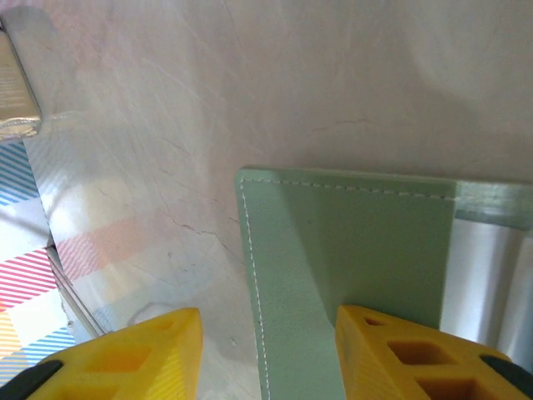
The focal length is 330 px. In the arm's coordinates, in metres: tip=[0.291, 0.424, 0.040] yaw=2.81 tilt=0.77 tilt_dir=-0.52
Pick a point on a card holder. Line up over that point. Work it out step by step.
Card holder: pixel (351, 250)
Where the gripper would land: (301, 300)
Gap right in the image ≈ 0.016 m
Gap up in the image ≈ 0.022 m
Image right, in the arm's axes = (cos(yaw), sin(yaw)) = (cos(2.81), sin(2.81)) = (-0.946, 0.326)
Image up, in the arm's axes = (-sin(yaw), cos(yaw)) = (-0.326, -0.946)
Move = gap right * image right + gap up * image up = 0.016 * (-0.946, 0.326) + 0.022 * (-0.326, -0.946) = (-0.022, -0.016) m
New position = tip + move = (0.291, 0.424) + (-0.022, -0.016) = (0.269, 0.408) m
Length of the move = sqrt((-0.022)^2 + (-0.016)^2) = 0.027 m
Lined up already (within 0.02 m)? 0.027 >= 0.02, so no
